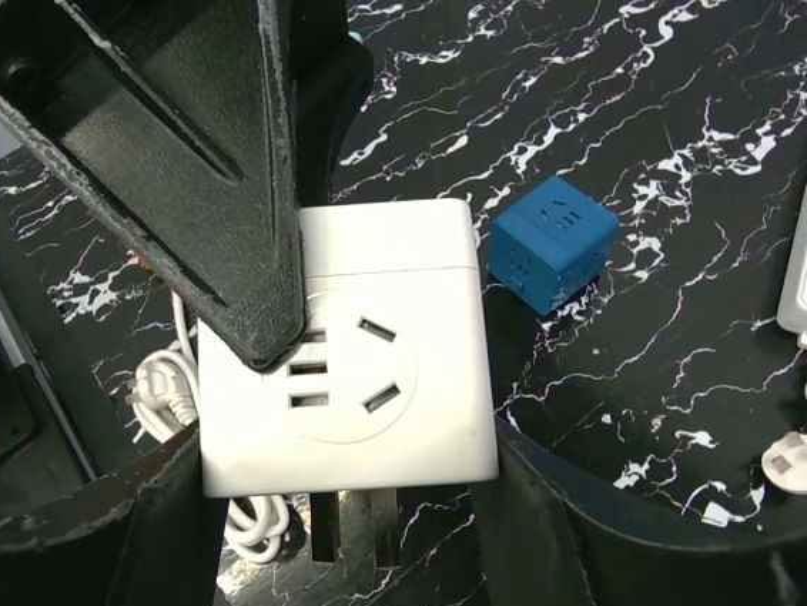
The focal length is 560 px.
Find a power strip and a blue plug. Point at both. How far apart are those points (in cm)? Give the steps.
Power strip: pixel (381, 402), depth: about 11.0 cm
Blue plug: pixel (552, 241), depth: about 35.7 cm
Difference across the image: about 14.4 cm
Depth difference = 35.7 - 11.0 = 24.7 cm
Straight-line distance = sqrt(difference across the image^2 + depth difference^2) = sqrt(14.4^2 + 24.7^2) = 28.6 cm
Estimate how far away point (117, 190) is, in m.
0.107
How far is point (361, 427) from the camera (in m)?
0.109
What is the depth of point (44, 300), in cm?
48.6
